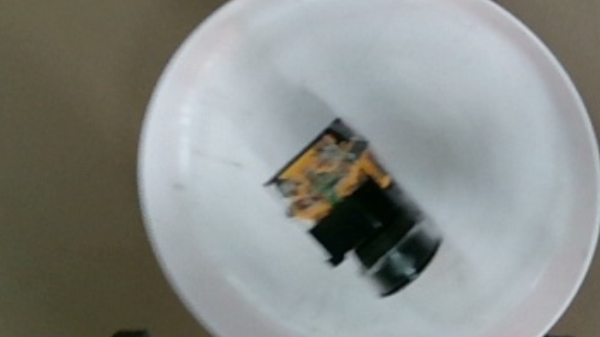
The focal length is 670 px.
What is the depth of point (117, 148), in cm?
29.1
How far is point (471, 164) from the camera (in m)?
0.271
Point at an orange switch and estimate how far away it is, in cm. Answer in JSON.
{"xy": [353, 205], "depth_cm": 24.9}
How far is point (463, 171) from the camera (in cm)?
27.2
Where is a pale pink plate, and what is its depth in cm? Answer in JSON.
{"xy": [530, 107], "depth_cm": 25.9}
